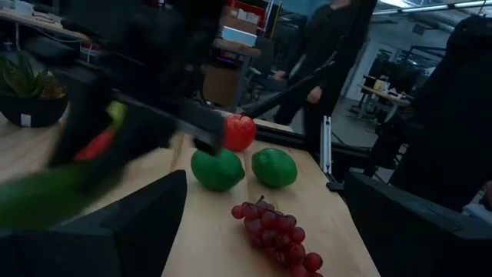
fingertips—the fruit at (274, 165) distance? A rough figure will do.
13 inches
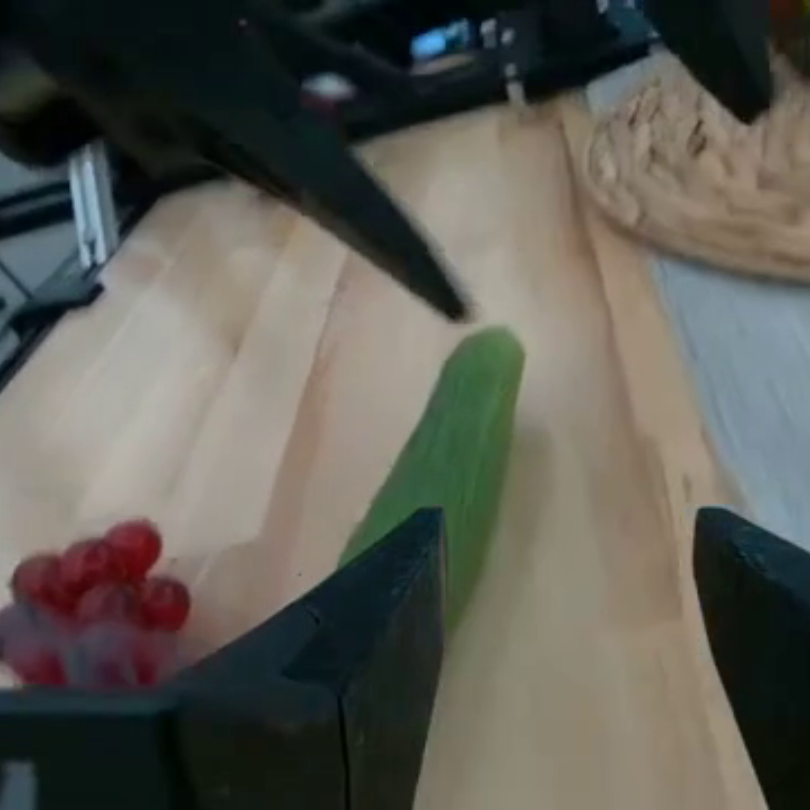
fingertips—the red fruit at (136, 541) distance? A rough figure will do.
7 inches
